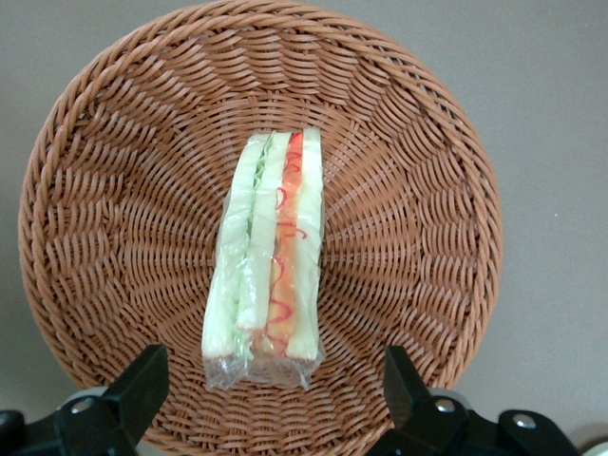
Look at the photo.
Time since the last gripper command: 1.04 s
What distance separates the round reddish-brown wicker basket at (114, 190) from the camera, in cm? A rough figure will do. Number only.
26
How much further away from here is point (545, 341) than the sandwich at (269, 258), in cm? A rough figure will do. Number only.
12
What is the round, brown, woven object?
It is a wicker basket.
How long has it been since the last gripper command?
1.04 s
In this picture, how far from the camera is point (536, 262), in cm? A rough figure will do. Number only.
28
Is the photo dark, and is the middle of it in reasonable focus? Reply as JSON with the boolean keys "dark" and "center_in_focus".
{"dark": false, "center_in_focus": true}
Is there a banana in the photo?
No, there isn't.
